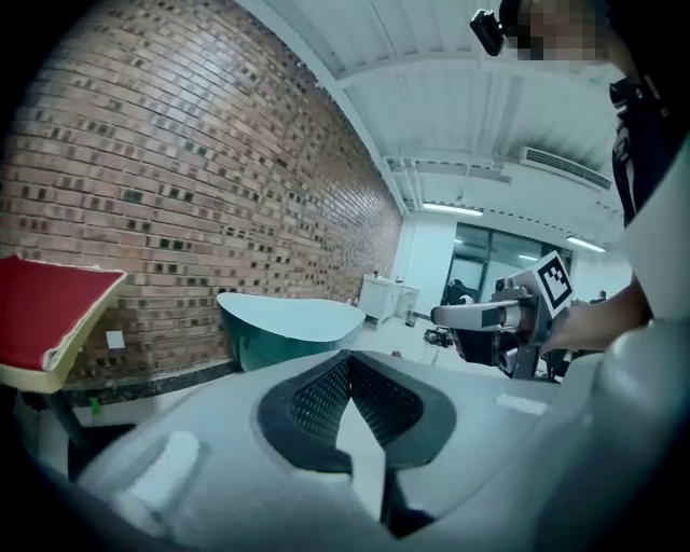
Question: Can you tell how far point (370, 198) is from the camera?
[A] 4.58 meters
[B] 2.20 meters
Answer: [B]

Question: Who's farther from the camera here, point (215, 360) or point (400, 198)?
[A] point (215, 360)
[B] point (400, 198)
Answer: [B]

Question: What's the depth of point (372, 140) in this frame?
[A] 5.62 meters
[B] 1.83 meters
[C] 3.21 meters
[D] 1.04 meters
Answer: [B]

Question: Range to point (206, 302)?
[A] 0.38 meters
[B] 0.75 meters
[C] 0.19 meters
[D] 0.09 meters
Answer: [B]

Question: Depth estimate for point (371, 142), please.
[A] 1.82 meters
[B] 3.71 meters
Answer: [A]

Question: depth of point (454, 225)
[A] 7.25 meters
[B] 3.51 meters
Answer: [B]

